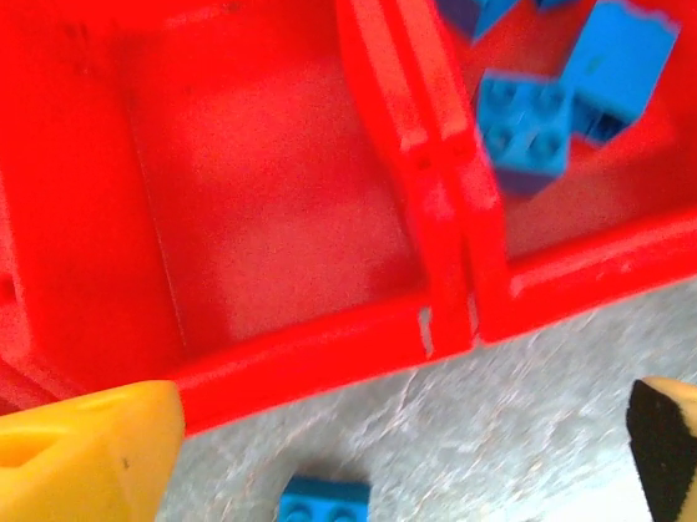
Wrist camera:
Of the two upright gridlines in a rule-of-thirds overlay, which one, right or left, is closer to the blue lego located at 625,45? Right.
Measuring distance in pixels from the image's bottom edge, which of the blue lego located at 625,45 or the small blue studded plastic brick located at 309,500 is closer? The small blue studded plastic brick.
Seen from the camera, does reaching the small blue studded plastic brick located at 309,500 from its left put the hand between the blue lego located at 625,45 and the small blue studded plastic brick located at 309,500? No.
